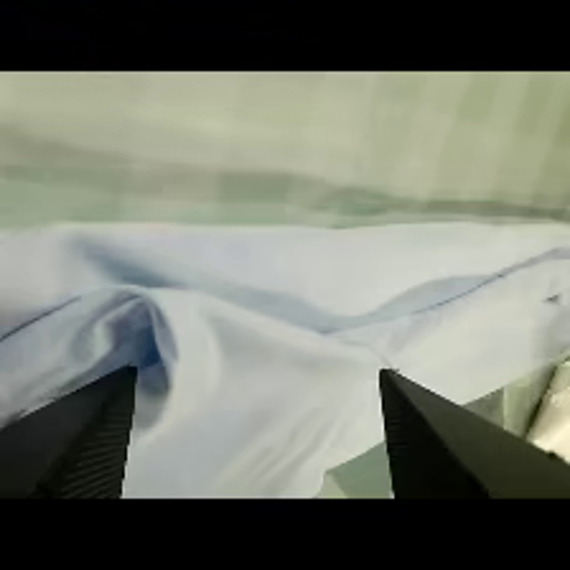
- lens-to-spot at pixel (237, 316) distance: 26.7 cm
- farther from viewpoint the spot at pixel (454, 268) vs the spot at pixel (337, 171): The spot at pixel (454, 268)
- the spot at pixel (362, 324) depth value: 34.9 cm
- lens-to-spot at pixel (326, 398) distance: 35.5 cm
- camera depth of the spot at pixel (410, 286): 37.2 cm
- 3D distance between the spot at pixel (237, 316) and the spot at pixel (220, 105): 9.4 cm
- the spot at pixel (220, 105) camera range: 21.2 cm
